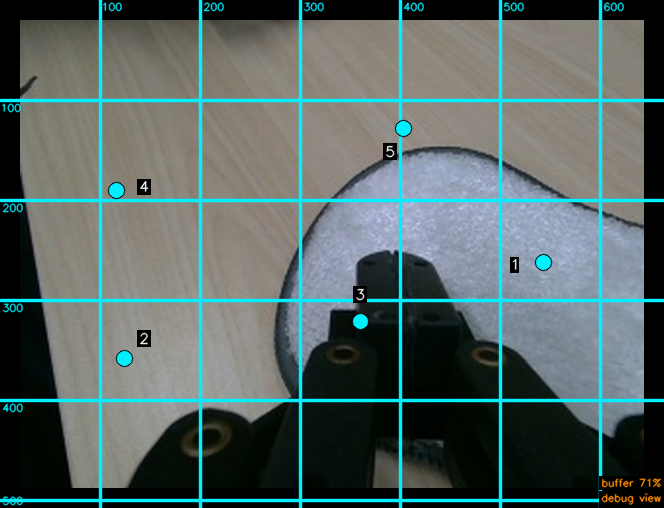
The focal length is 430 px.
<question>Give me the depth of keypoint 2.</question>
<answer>13.9 cm</answer>
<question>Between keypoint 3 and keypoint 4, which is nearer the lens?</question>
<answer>keypoint 3</answer>
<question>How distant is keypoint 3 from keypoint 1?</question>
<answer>8.6 cm</answer>
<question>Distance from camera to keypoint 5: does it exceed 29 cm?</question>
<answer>nope</answer>
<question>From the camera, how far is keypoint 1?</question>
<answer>13.3 cm</answer>
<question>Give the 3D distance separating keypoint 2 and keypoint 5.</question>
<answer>13.2 cm</answer>
